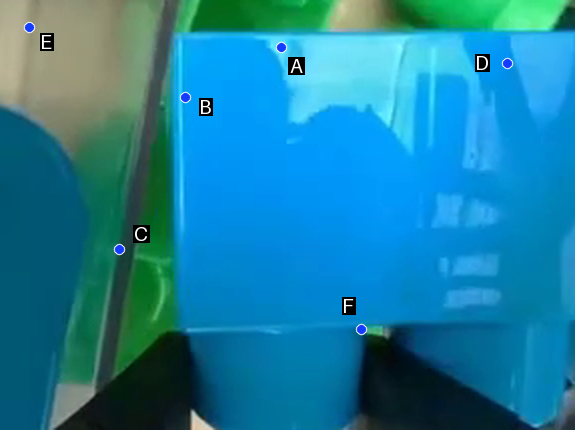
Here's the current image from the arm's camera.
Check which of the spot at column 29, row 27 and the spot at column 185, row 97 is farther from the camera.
the spot at column 29, row 27
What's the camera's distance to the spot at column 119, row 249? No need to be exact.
18cm
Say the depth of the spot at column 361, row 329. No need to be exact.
9cm
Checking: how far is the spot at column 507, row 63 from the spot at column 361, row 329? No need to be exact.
4cm
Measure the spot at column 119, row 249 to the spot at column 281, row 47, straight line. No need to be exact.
12cm
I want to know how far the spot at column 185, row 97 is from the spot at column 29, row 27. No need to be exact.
9cm
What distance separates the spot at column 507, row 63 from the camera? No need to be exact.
9cm
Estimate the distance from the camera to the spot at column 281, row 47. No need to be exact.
8cm
